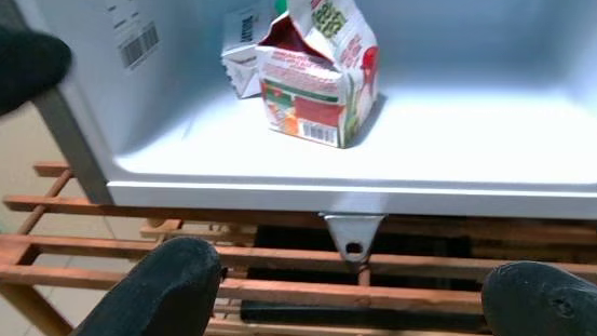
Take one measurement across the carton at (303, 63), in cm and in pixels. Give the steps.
Physical size ≈ 8.7 cm
Edge pixels: (258, 63), (378, 63)
Apparent size = 378 - 258 = 120 px
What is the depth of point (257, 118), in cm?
35.0
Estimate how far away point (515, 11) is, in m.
0.390
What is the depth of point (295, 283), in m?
0.284
